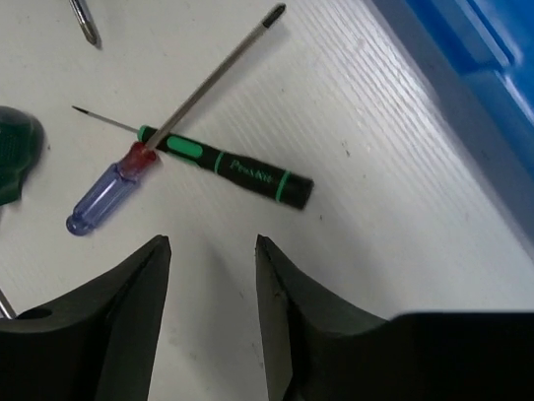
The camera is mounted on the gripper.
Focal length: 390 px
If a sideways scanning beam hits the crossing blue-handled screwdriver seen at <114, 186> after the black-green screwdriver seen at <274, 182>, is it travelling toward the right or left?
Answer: left
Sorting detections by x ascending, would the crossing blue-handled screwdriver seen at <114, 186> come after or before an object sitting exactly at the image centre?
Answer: before
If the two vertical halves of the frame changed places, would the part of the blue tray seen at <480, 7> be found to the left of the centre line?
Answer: yes
